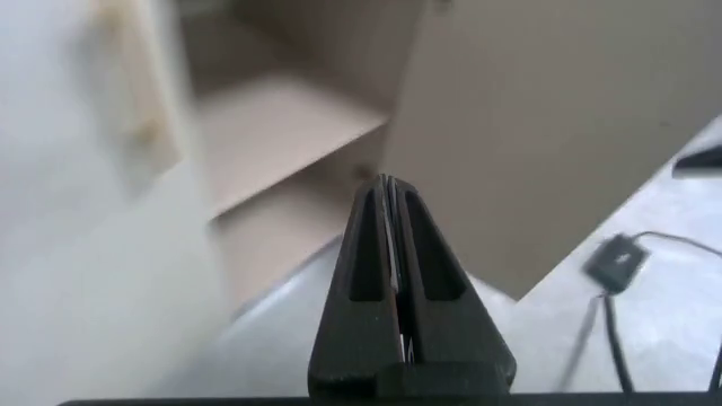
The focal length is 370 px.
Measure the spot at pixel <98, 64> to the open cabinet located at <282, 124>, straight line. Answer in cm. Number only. 37.0
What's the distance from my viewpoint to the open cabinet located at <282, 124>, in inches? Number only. 24.2
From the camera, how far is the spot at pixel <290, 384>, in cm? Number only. 71.4
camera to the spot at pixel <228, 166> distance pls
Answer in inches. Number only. 20.9
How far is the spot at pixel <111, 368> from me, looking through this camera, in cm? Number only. 46.9
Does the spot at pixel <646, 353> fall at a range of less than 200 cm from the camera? Yes
